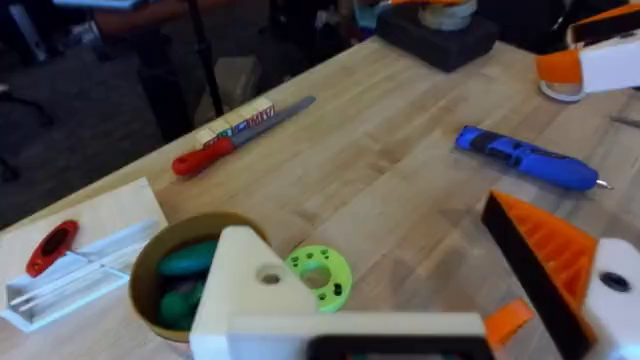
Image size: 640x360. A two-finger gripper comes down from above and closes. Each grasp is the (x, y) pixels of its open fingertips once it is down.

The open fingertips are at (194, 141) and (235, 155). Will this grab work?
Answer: Yes

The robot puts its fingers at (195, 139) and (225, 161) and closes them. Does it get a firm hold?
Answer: Yes

